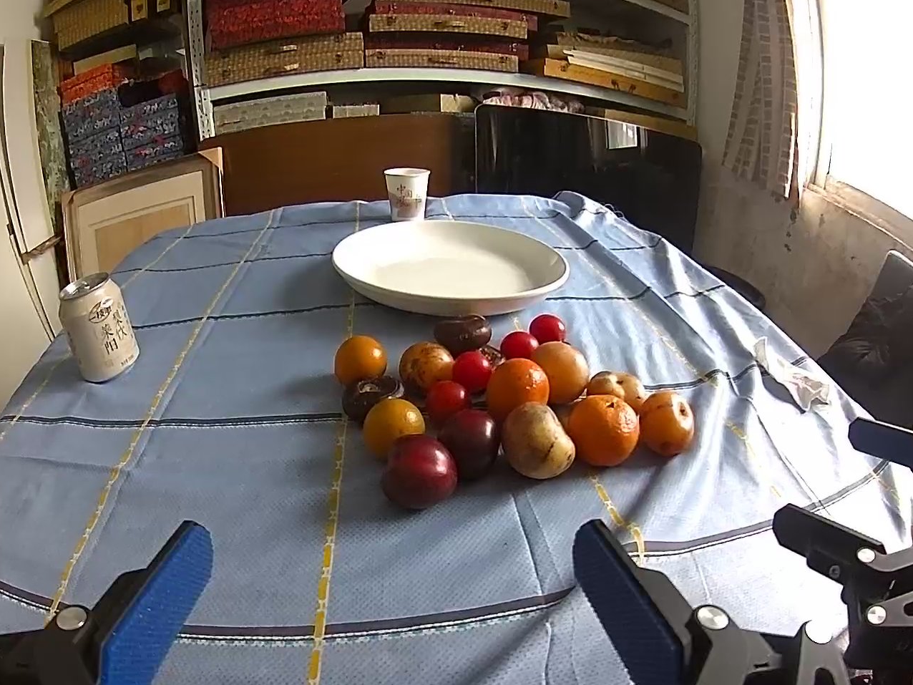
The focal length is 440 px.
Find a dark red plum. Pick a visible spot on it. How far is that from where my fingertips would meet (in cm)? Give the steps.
Where the fingertips would meet: pixel (391, 518), depth ≈ 13.1 cm
Dark red plum: pixel (419, 471), depth ≈ 22.5 cm
Ahead = object depth − fingertip depth = 22.5 − 13.1 = 9.4 cm
Right of the fingertips ≈ 1.4 cm
Down from the fingertips ≈ 0.0 cm
Distance = √(ahead² + right² + down²) = √(9.4² + 1.4² + 0.0²) = 9.5 cm
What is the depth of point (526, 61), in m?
1.189
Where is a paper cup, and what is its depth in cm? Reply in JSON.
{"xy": [408, 193], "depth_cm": 64.2}
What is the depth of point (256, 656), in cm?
16.3
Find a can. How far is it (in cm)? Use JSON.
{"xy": [100, 329], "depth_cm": 32.5}
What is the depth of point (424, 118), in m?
1.266
